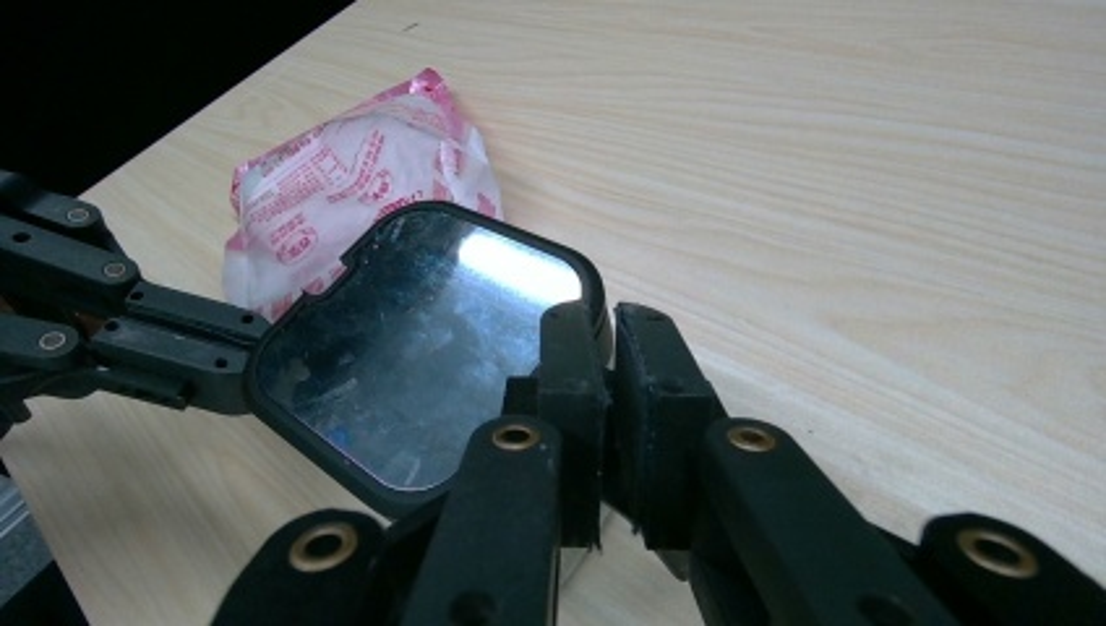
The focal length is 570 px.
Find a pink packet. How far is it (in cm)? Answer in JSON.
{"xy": [392, 155], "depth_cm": 25.0}
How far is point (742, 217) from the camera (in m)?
0.252
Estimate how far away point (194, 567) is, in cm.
21.3
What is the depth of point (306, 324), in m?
0.145
